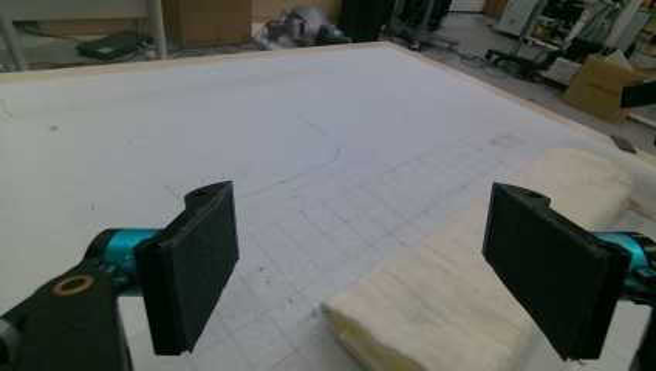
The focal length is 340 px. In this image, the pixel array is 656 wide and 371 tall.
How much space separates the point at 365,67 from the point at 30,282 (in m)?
0.468

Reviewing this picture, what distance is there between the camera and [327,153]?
0.957 feet

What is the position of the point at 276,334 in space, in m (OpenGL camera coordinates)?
(-0.024, -0.071, -0.158)

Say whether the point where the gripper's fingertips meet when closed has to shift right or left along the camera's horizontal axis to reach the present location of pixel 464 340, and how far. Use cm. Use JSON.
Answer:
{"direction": "right", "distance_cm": 5.3}

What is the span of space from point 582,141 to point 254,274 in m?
0.453

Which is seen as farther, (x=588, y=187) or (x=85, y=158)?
(x=588, y=187)

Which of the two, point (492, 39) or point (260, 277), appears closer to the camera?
point (260, 277)

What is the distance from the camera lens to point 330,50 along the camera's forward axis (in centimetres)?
55.3

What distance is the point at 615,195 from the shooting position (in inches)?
10.71

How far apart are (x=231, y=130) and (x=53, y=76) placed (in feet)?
0.609

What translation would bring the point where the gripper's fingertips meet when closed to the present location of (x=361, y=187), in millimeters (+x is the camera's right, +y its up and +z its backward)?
(16, 4, -149)

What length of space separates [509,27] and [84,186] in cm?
492.4

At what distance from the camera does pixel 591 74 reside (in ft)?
7.798

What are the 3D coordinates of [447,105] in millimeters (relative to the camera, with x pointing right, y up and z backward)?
(161, 104, -444)

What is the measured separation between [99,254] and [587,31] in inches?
158.87

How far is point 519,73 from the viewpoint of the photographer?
3053mm

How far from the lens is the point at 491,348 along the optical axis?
15.3cm

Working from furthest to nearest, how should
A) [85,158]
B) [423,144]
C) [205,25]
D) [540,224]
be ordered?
1. [205,25]
2. [423,144]
3. [85,158]
4. [540,224]

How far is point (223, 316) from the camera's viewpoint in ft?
0.525

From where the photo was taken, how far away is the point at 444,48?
3.269 m

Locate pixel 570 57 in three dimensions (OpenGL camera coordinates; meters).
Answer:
(2.089, 1.085, -2.852)

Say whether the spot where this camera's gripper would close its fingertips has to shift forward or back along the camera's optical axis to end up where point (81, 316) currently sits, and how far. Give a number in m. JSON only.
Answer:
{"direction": "back", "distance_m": 0.058}

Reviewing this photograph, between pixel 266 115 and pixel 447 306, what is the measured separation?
0.784 feet

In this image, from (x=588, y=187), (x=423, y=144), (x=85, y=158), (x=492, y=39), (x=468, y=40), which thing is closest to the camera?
(x=85, y=158)

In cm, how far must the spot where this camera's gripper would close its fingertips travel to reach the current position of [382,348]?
7.2

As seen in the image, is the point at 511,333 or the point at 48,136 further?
the point at 48,136

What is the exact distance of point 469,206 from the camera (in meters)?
0.248
